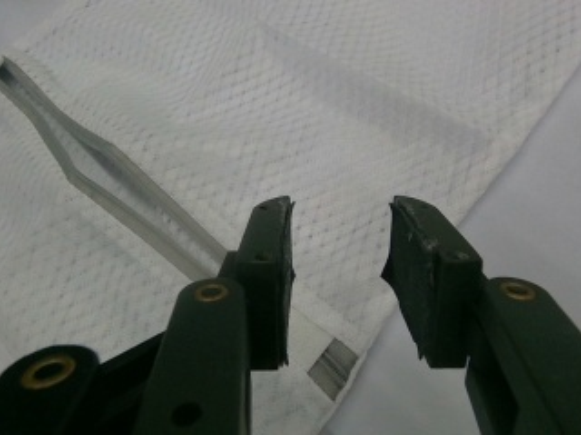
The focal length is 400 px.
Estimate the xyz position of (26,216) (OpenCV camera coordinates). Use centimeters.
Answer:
(-13.0, 0.0, 20.4)

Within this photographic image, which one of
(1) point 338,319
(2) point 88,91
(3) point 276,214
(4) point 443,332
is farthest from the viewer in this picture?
(2) point 88,91

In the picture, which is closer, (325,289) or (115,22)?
(325,289)

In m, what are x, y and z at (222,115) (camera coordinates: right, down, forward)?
(-0.034, -0.053, 0.205)

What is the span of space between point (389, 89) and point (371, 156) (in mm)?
39

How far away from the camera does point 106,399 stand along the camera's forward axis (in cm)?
6.1

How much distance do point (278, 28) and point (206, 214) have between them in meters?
0.116

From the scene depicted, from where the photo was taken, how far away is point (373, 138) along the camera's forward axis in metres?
0.183

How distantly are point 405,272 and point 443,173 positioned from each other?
0.313 feet

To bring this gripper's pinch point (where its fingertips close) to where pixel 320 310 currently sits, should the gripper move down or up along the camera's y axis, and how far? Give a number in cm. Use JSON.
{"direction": "down", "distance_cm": 3.0}

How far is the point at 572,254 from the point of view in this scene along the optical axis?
14.3 centimetres

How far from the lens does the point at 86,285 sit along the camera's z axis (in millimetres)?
184

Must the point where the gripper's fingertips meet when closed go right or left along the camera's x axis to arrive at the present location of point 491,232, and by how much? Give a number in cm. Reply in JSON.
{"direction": "right", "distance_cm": 6.4}

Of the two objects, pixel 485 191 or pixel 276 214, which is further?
pixel 485 191

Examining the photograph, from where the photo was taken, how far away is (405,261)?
0.087 meters

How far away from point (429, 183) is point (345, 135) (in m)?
0.046

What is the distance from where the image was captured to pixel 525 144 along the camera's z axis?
167 mm

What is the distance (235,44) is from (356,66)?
0.234 feet

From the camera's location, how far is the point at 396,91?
0.624ft

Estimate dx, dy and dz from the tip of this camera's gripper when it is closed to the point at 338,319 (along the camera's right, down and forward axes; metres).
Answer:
(0.002, 0.033, 0.040)

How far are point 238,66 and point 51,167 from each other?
0.111m

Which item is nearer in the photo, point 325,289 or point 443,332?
point 443,332

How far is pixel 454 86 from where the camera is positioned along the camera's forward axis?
18.5cm

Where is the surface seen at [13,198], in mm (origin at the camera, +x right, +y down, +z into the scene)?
(-141, -10, 211)

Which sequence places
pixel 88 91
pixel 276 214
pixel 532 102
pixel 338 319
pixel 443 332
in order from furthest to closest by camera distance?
pixel 88 91, pixel 532 102, pixel 338 319, pixel 276 214, pixel 443 332

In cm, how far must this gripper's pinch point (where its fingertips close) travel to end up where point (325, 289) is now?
5.1

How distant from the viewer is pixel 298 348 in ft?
0.494
